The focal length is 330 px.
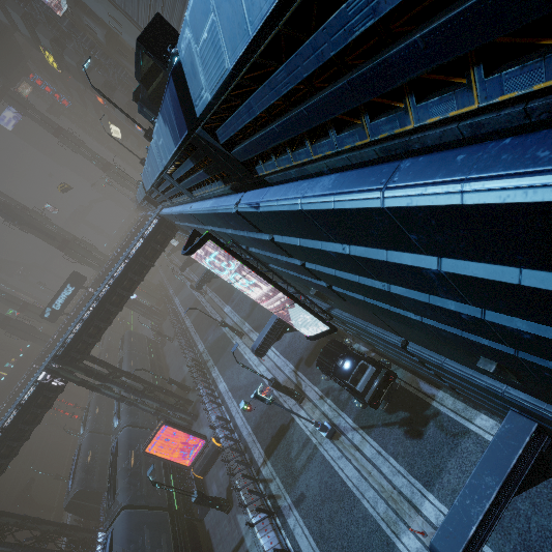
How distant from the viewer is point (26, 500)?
1628 inches

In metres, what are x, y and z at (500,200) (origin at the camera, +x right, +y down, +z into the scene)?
(1.28, -0.43, 1.87)

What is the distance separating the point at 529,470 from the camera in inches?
267

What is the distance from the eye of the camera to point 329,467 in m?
15.5

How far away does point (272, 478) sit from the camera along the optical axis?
17780 mm

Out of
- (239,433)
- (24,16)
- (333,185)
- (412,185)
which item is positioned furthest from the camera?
(24,16)

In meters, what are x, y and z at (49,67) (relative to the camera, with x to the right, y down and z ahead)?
(-41.22, -37.75, 64.05)

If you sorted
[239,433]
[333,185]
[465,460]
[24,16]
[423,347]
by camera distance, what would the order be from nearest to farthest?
[333,185]
[423,347]
[465,460]
[239,433]
[24,16]

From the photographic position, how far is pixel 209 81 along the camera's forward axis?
4133mm

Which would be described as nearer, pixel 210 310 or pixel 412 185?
pixel 412 185

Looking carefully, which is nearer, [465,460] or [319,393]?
[465,460]

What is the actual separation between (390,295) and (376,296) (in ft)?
2.13

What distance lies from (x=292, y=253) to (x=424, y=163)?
4.46 meters

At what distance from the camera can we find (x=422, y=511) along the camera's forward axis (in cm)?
1152

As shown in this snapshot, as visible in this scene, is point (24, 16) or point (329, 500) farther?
point (24, 16)

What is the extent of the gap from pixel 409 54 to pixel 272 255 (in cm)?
716

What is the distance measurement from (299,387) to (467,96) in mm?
20225

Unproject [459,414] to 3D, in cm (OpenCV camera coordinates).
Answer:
(720, 546, 1248)

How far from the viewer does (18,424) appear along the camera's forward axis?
2279 centimetres

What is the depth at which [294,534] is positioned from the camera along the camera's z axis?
1480 cm

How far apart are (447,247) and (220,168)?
15.9ft

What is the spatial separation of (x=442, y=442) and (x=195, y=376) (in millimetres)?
24178

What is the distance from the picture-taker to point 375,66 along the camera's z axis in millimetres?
2207
